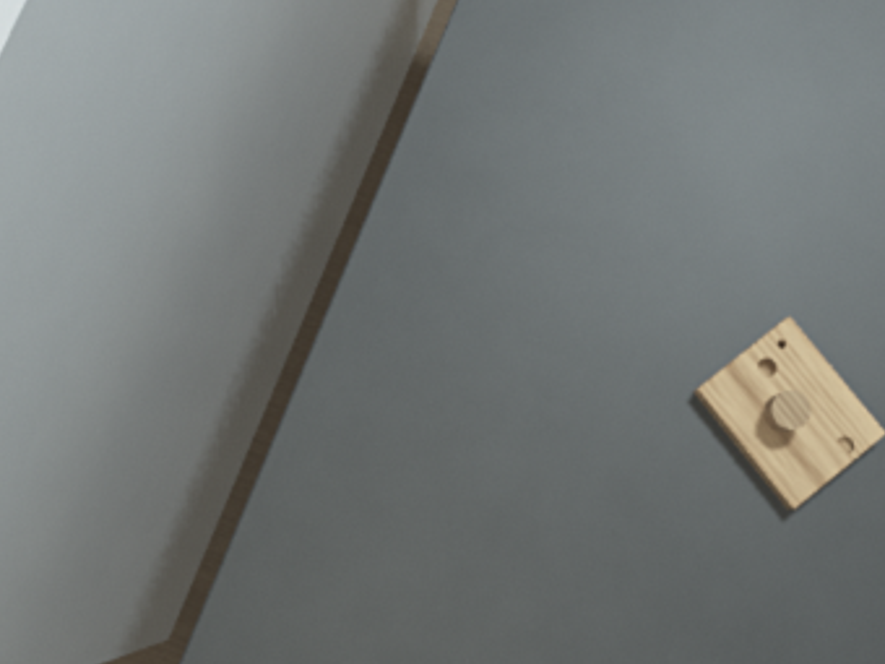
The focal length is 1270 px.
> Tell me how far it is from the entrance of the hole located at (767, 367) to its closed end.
0.5 inches
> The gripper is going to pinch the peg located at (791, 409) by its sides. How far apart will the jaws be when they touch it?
1.2 inches
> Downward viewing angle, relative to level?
81°
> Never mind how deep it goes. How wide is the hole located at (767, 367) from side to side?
0.6 inches
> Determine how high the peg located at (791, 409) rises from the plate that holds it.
1.0 inches
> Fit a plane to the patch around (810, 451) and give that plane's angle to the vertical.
90°
